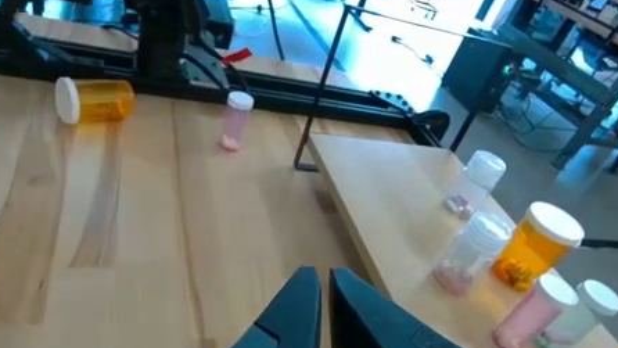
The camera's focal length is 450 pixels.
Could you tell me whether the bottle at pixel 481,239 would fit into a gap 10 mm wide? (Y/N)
N
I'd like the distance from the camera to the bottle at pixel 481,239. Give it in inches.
Approximately 13.3 in
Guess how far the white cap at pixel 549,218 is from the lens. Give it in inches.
Approximately 13.8 in
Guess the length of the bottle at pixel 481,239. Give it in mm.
Approximately 67 mm
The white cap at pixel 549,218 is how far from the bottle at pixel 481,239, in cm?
Approximately 6.3 cm
